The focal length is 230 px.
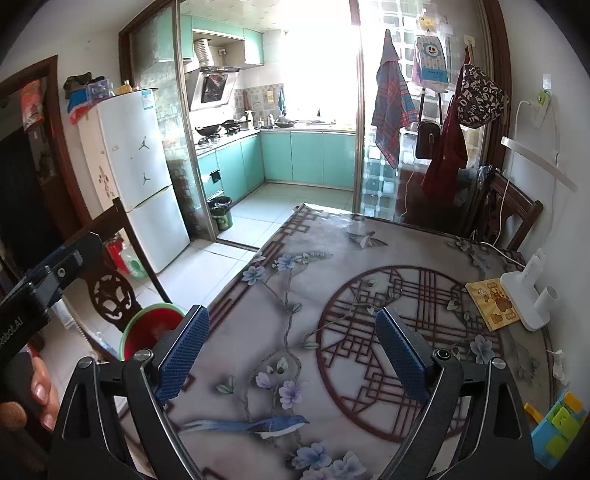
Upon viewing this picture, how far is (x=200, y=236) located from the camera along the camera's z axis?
6.847 feet

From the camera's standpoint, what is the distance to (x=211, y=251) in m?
1.906

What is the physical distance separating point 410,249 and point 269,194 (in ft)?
7.748

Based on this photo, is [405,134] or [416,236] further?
[405,134]

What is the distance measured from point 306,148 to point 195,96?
1.488 m

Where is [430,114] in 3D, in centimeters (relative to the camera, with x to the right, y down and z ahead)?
(65.6, -60.2, 79.3)

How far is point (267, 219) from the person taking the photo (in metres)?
2.273

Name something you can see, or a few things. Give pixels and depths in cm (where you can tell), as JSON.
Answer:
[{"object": "patterned tablecloth", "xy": [332, 259], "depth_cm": 58.4}, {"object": "dark wooden chair", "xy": [111, 292], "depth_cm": 55.5}, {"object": "yellow picture card", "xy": [492, 301]}]

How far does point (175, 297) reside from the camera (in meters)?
1.472

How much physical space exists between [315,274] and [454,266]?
0.404 metres

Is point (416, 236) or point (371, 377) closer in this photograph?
point (371, 377)

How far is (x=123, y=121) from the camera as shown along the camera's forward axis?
1057 millimetres

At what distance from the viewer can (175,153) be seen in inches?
64.54

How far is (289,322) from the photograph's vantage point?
1.429ft

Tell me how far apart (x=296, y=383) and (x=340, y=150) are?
2.539 metres

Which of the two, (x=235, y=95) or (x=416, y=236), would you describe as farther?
(x=235, y=95)

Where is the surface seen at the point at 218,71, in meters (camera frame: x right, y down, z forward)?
(-0.847, -1.994, 1.990)

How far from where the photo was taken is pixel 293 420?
27.3cm
